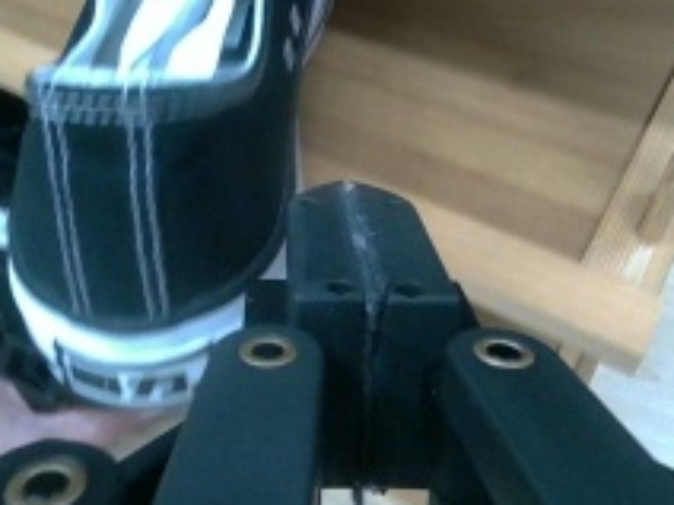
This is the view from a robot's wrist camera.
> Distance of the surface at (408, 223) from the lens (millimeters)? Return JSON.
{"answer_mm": 100}
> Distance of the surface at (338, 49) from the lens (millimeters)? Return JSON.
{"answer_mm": 258}
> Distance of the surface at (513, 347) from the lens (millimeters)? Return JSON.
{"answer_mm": 76}
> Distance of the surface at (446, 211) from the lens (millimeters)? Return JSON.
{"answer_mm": 200}
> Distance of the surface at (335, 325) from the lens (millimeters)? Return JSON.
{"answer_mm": 81}
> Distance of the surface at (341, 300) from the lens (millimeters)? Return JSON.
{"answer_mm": 81}
